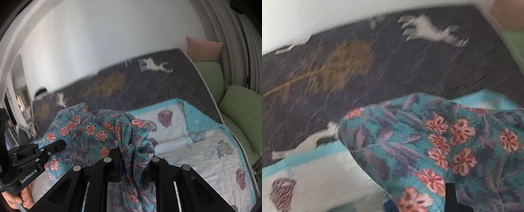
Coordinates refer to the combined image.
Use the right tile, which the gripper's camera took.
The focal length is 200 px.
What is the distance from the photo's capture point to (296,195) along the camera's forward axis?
0.428 meters

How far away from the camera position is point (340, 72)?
2.259 ft

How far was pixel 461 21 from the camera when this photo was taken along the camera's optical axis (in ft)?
2.638

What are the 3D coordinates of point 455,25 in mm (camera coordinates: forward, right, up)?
(788, 249, 357)

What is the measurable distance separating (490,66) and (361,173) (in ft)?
1.917

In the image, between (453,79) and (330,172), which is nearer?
(330,172)

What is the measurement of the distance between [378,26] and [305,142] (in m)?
0.527

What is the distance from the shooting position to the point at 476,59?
70.2 centimetres

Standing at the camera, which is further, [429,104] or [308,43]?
[308,43]

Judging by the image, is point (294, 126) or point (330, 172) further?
point (294, 126)

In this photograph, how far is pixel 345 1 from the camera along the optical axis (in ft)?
2.638

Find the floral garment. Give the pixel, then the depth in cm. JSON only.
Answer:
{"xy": [492, 155], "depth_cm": 14.9}

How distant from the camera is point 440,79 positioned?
656 millimetres

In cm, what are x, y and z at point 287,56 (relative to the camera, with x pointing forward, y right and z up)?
(74.3, -44.7, 22.1)

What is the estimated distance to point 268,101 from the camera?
0.647 m

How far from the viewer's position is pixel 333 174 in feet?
1.509

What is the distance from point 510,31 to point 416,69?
0.559 meters

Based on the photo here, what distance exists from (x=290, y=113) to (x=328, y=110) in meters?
0.143
